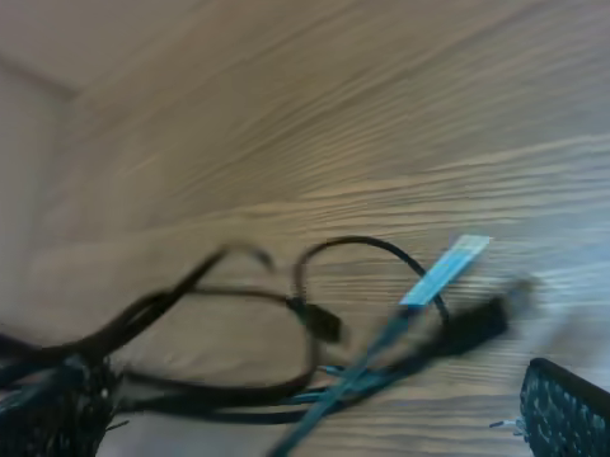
Operator: The surface at 289,272 further away than the surface at 561,263?
Robot: Yes.
Operator: The surface at 130,114 vs the surface at 547,79, which is nearer the lens?
Robot: The surface at 547,79.
Operator: Given the surface at 441,224 and the surface at 381,133, return the one farther from the camera.
Robot: The surface at 381,133.
Operator: What's the z-distance of the surface at 337,187 from the camera?
Robot: 38.8 cm.
